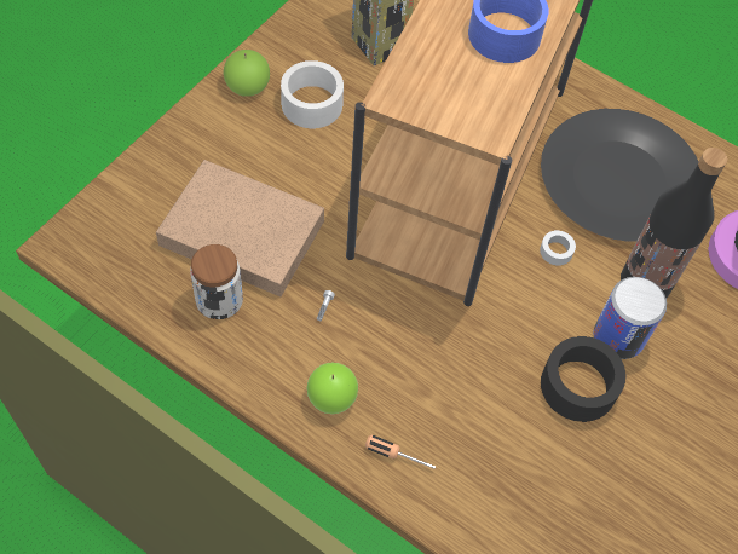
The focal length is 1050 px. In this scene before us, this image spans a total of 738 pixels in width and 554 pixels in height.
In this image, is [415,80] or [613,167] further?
[613,167]

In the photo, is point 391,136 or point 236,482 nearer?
point 236,482

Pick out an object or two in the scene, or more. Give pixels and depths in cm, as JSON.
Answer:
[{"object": "box", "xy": [243, 225], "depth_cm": 150.6}, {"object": "jar", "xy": [217, 282], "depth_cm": 138.0}, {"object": "plate", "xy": [613, 169], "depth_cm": 163.2}]

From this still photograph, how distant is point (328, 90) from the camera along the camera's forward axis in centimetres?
168.5

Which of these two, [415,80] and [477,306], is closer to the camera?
[415,80]

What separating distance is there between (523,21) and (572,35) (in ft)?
0.782

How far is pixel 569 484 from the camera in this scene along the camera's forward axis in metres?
1.372

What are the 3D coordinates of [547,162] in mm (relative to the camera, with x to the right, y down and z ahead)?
(275, -176, 1616)

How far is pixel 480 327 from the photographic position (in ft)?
4.868

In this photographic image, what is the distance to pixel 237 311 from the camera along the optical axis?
147.7 centimetres

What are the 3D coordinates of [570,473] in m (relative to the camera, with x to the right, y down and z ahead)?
(0.265, 0.259, 1.380)

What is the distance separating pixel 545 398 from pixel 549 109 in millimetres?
498

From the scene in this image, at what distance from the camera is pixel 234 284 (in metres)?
1.405

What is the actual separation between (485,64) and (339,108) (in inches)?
16.14

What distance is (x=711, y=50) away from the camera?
2696mm

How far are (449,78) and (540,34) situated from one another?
0.122 meters

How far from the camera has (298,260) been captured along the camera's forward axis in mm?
1503

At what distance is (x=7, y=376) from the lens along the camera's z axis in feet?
5.033
